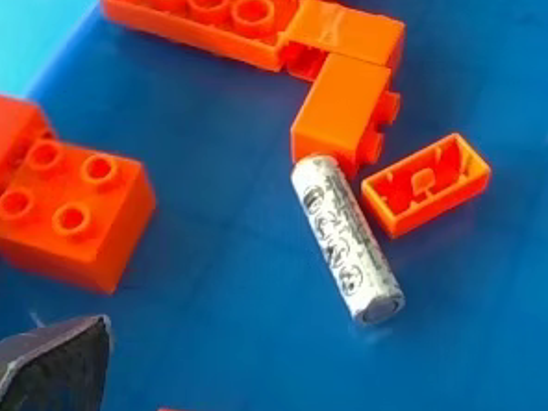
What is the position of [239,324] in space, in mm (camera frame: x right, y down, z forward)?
(-8, 30, 179)

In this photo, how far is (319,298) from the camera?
0.182m

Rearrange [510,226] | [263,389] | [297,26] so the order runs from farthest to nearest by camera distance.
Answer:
[297,26]
[510,226]
[263,389]

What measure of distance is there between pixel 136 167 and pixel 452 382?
9.4cm

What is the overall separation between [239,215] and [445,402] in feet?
0.239

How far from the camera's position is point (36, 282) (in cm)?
18.8

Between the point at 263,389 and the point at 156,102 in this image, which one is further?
the point at 156,102

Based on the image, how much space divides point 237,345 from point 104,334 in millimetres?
80

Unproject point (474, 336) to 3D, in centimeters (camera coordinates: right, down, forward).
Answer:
(4.9, 3.2, 17.3)

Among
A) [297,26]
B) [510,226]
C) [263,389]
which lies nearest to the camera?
[263,389]

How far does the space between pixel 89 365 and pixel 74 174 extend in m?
0.104

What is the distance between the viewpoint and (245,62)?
22.9cm

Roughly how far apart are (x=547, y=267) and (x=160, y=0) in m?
0.138

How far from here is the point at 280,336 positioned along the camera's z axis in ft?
0.579

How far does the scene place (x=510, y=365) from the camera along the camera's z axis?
0.168 m

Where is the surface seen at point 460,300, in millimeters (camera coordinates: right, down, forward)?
(46, 24, 178)

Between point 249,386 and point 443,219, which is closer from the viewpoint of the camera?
point 249,386

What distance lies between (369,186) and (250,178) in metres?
0.035

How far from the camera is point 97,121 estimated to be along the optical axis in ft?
0.722

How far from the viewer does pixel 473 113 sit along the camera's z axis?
8.35 inches

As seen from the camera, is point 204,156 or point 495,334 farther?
point 204,156

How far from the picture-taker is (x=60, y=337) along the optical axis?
8.5 cm

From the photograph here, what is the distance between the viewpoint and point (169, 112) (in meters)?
0.220
